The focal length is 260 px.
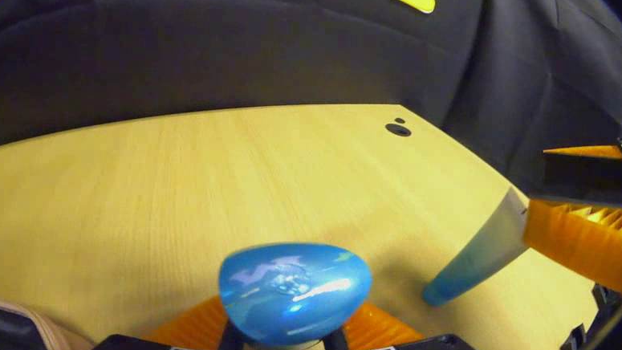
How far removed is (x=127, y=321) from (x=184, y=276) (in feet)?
0.240

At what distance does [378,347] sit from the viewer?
3.02 inches

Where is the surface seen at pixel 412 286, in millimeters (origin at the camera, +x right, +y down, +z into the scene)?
(97, 119, 211)

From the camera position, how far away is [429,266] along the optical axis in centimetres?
23.3

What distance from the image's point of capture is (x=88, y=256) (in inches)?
6.66

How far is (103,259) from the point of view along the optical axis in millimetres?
174

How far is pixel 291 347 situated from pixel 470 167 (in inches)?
18.59

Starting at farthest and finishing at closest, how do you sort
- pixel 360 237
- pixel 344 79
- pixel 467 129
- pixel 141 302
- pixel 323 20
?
1. pixel 467 129
2. pixel 344 79
3. pixel 323 20
4. pixel 360 237
5. pixel 141 302

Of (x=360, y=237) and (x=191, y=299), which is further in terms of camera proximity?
(x=360, y=237)

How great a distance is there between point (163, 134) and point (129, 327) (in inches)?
12.49

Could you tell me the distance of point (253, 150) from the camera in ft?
1.160

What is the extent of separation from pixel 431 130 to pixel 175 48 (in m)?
0.521

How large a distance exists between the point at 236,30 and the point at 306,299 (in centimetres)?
39.4

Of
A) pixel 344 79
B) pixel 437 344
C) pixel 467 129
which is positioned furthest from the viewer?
pixel 467 129

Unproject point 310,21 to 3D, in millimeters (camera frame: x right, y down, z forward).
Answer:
(4, -280, 350)

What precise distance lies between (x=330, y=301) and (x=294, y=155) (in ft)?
0.944

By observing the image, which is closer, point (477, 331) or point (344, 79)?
point (477, 331)

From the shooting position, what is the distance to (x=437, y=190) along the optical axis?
34.3 cm

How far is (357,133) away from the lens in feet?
1.440

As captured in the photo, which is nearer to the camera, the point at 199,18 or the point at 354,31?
the point at 199,18

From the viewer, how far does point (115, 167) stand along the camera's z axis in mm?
277

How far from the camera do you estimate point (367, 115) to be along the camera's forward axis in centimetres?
51.1

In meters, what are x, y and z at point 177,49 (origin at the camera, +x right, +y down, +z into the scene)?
(-0.194, -0.214, 0.307)
